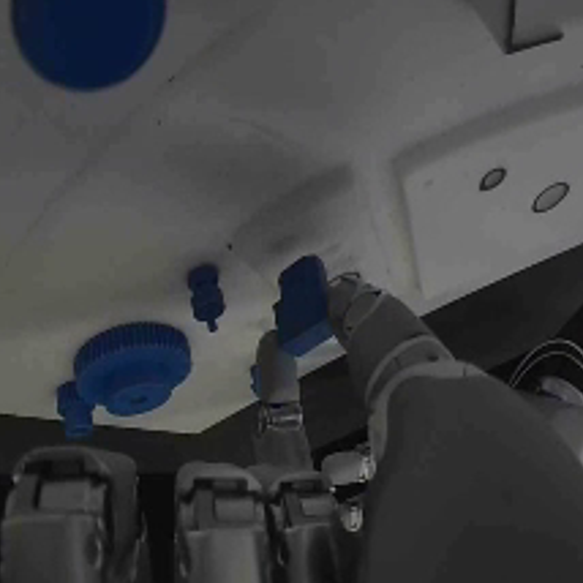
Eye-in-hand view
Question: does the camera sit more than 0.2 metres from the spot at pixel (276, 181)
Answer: No.

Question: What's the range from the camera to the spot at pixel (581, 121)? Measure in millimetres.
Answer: Approx. 125 millimetres.

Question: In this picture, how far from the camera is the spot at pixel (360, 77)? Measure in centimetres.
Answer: Approx. 10.6 centimetres.

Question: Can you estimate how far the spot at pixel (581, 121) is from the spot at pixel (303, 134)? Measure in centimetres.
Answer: Approx. 11.8 centimetres.

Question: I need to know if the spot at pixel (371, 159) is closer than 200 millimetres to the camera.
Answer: Yes.

